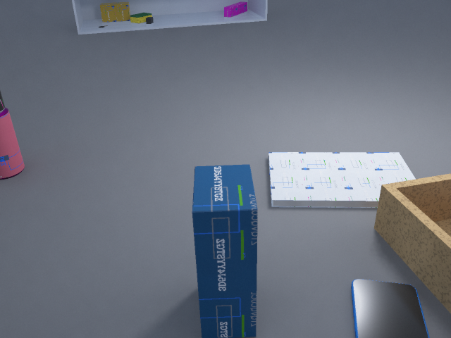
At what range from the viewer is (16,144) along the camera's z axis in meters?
0.792

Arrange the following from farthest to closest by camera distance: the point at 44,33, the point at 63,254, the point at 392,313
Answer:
the point at 44,33 > the point at 63,254 > the point at 392,313

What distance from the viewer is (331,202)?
685 mm

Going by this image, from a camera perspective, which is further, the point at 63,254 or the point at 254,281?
the point at 63,254

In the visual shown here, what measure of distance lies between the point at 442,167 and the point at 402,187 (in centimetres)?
24.5

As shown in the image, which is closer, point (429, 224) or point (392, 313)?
point (392, 313)

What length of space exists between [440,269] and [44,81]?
1184 mm

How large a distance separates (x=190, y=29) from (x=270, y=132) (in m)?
1.122

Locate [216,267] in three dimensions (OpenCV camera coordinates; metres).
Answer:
(-0.009, 0.096, 0.425)

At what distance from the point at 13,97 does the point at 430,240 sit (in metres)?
1.092

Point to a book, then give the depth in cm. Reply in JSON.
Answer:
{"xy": [332, 178], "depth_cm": 73.9}

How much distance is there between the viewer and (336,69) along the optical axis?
1.330 meters

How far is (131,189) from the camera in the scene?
29.62 inches

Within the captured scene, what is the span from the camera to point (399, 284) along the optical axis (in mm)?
529

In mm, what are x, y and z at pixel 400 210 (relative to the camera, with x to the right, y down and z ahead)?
(228, 55, 567)

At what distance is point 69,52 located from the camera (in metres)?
1.597

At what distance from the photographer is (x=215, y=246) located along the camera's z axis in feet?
1.352

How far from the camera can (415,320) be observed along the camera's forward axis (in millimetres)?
481
